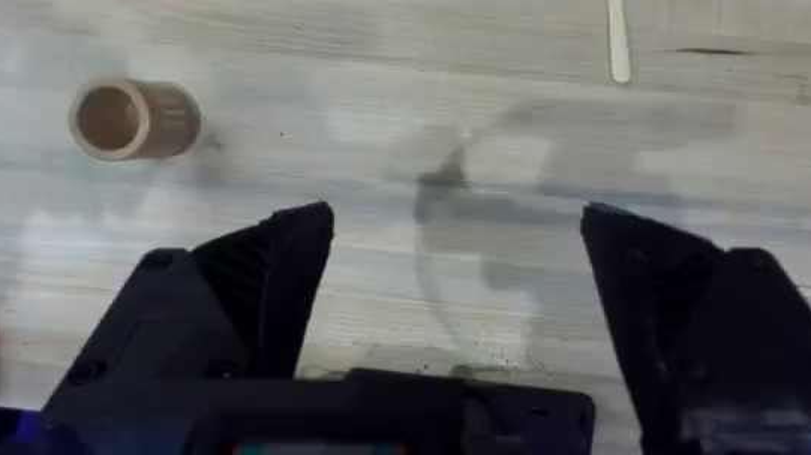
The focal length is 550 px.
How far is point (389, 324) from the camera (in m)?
0.441
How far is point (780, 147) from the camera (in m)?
0.418
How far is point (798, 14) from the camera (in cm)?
40.9
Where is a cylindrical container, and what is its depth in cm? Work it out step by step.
Position in the image: (140, 105)
Edges: (134, 80), (134, 157)
Span in the image = 157 − 80 = 77 px
Physical span ≈ 5.4 cm
Depth = focal length × physical span ÷ span in the image = 550 × 5.4 ÷ 77 = 38.6 cm
